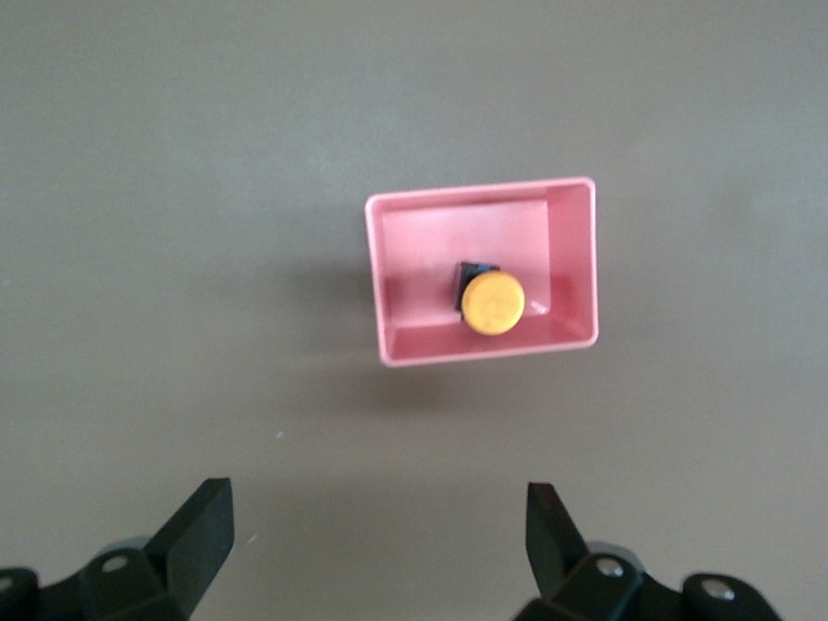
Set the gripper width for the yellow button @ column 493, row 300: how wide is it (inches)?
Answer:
around 1.5 in
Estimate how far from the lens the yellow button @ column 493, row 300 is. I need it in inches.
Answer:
around 12.2 in
